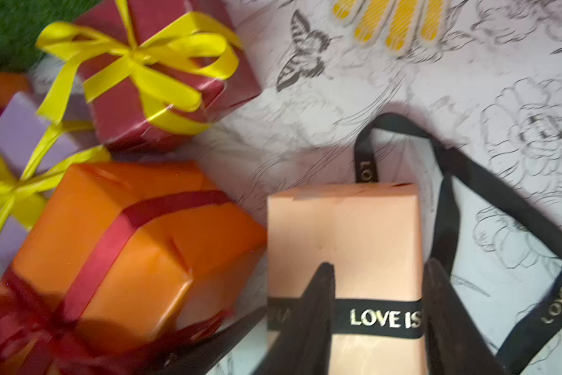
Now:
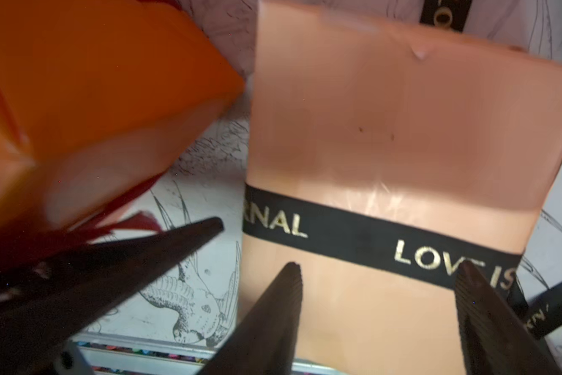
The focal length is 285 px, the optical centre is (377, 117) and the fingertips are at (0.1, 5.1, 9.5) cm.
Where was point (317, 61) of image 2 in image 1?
[295, 217]
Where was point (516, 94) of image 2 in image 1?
[385, 208]
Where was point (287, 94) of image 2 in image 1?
[283, 238]
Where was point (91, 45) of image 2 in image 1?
[200, 231]
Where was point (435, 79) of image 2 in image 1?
[348, 212]
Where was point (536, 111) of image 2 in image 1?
[397, 214]
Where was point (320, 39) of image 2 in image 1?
[295, 207]
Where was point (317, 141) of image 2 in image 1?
[300, 260]
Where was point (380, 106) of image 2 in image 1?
[327, 233]
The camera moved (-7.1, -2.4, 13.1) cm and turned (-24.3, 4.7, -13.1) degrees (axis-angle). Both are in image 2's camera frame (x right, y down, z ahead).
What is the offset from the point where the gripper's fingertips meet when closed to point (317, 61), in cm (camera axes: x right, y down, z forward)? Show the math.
Same point in image 1: (295, 217)
Lens distortion: small
Without the rotation = (295, 217) rotated by (24.3, -4.7, 13.1) degrees = (266, 71)
Parallax in x = 266 - 317 = -51 px
Pixels from centre = 266 - 377 = -111 px
Depth = (focal length * move right - pixels from centre * move ahead) / parallax = (285 * (-7.1) - (-111) * 13.1) / (-51) = (-2023.5 - (-1454.1)) / (-51) = -569.4 / (-51) = 11.2 cm
Right of the camera ≈ -2.4 cm
Down from the camera ≈ -2.0 cm
From the fingertips = (right, down, depth) - fingertips = (-2.4, -2.0, 11.2) - (0.1, 5.1, 9.5) = (-2.5, -7.1, 1.7) cm
Would the fingertips close on that exact spot? no
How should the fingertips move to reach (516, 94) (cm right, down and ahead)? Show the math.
Same point in image 1: (385, 208)
Lens distortion: small
Without the rotation = (385, 208) rotated by (24.3, -4.7, 13.1) degrees = (355, 82)
Parallax in x = 355 - 516 = -161 px
Pixels from centre = 355 - 377 = -22 px
Depth = (focal length * move right - pixels from centre * move ahead) / parallax = (285 * (-7.1) - (-22) * 13.1) / (-161) = (-2023.5 - (-288.2)) / (-161) = -1735.3 / (-161) = 10.8 cm
Right of the camera = (x - centre x) * depth / focal length = (516 - 377) * 10.8 / 285 = 5.3 cm
Down from the camera = (y - centre y) * depth / focal length = (94 - 117) * 10.8 / 285 = -0.9 cm
From the fingertips = (right, down, depth) - fingertips = (5.3, -0.9, 10.8) - (0.1, 5.1, 9.5) = (5.2, -6.0, 1.3) cm
Would the fingertips close on that exact spot? no
